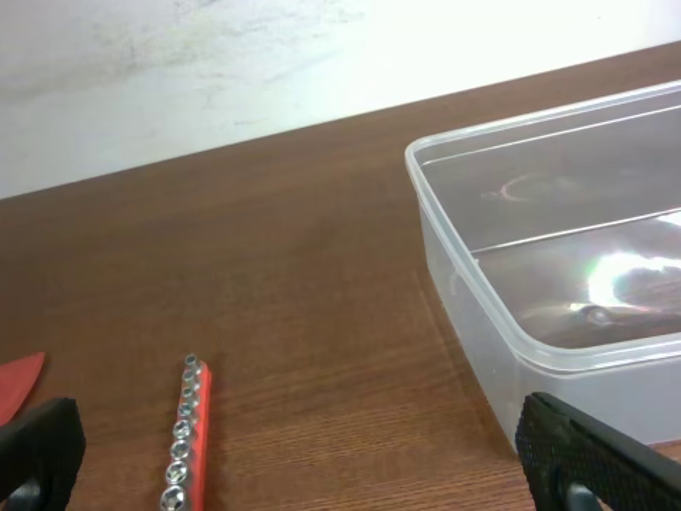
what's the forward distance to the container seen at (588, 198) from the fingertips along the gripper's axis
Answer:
24.0 centimetres
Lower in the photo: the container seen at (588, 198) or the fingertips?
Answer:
the fingertips
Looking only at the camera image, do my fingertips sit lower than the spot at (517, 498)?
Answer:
no
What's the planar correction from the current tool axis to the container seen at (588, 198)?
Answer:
right by 20.2 centimetres, then down by 3.3 centimetres
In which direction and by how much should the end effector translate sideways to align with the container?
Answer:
right by 20.2 centimetres
